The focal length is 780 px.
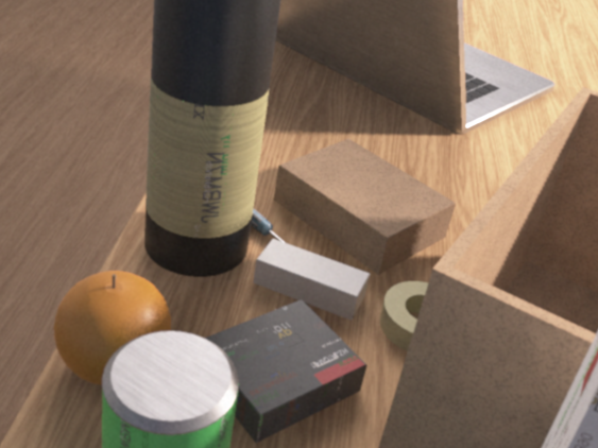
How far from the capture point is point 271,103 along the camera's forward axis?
895 millimetres

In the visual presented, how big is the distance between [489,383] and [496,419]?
2.3 cm

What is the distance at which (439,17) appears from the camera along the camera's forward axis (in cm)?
77.3

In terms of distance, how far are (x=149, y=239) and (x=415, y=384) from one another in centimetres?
27.8

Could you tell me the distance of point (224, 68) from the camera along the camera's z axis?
525 millimetres

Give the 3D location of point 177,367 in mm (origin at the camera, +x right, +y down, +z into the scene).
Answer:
(-60, 71, 385)

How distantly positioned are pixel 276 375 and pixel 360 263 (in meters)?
0.18

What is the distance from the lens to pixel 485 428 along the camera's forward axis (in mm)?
429

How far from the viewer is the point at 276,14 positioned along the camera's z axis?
1.751 ft

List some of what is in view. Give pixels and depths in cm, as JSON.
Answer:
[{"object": "laptop", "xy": [389, 28], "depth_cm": 84.5}, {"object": "block", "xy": [311, 278], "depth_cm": 60.9}, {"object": "box", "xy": [288, 368], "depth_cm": 52.5}, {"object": "can", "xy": [167, 425], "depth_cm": 35.8}]

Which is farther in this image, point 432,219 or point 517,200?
point 432,219

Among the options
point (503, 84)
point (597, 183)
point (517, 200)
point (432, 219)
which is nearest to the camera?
point (517, 200)

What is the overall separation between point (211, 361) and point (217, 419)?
3.3cm

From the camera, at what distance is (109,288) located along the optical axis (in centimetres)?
50.0

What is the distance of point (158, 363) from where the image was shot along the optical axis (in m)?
0.39

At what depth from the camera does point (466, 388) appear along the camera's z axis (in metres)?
0.42

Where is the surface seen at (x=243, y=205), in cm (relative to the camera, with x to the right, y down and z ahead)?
(-4.3, -1.5, 61.0)
